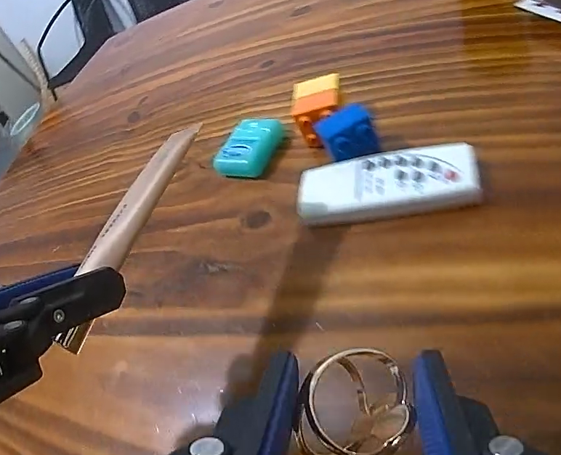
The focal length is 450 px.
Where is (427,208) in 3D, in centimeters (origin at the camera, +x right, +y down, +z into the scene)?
(7.9, -1.1, 23.3)

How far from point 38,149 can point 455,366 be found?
65.2 cm

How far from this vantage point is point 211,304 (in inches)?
10.44

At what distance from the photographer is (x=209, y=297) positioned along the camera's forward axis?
10.61 inches

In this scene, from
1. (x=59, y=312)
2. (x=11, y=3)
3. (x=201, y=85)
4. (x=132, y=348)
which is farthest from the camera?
(x=11, y=3)

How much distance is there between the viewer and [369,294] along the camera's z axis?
0.223 metres

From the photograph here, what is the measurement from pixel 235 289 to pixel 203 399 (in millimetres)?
68

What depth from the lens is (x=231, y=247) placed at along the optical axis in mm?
287

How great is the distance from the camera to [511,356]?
0.559ft

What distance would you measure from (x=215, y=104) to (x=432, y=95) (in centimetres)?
21.0

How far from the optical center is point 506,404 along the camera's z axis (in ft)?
0.523

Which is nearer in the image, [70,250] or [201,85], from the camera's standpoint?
[70,250]

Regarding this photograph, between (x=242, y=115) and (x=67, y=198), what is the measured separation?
0.718 feet

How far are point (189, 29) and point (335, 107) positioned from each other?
1.406 ft

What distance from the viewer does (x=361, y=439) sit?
10.8cm

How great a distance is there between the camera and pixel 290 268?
255 mm

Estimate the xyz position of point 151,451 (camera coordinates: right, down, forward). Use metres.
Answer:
(-0.077, 0.123, 0.222)

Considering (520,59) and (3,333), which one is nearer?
(3,333)

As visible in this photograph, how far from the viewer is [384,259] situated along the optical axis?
0.231 metres

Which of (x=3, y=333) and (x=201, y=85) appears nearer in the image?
(x=3, y=333)

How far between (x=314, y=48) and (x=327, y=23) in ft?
0.167

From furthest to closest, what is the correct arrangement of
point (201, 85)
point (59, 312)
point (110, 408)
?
point (201, 85), point (110, 408), point (59, 312)

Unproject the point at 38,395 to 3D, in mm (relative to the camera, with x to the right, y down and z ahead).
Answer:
(-191, 123, 290)
